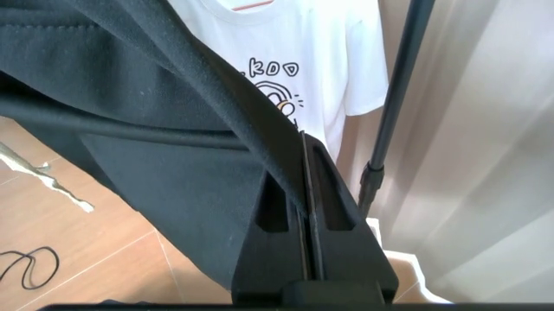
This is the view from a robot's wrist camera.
Operator: Depth reading at the spot at (x=187, y=271), in cm? A rough figure will do.
Robot: 111 centimetres
Operator: What depth does the camera see the spot at (x=486, y=51) at, in cm? A rough figure will do.
Robot: 45 centimetres
Operator: Given the spot at (x=487, y=212) and the spot at (x=419, y=282), return the one closer to the camera.
Robot: the spot at (x=487, y=212)
Operator: Can you tell me which is farther away, the spot at (x=430, y=237) or the spot at (x=312, y=114)?
Robot: the spot at (x=430, y=237)
Operator: For this image, determine the depth of the spot at (x=501, y=55). (in cm) A rough figure will do.
Robot: 44 centimetres
